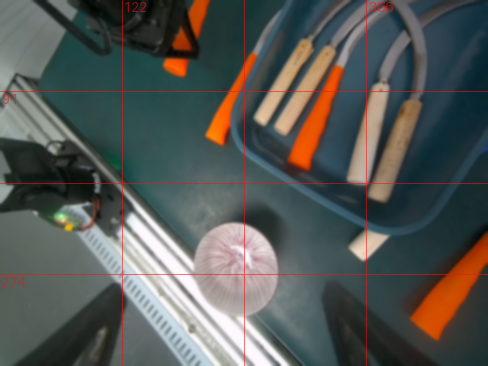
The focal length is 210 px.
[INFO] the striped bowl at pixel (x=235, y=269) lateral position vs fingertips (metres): 0.026 to the right
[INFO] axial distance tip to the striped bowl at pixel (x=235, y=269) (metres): 0.157
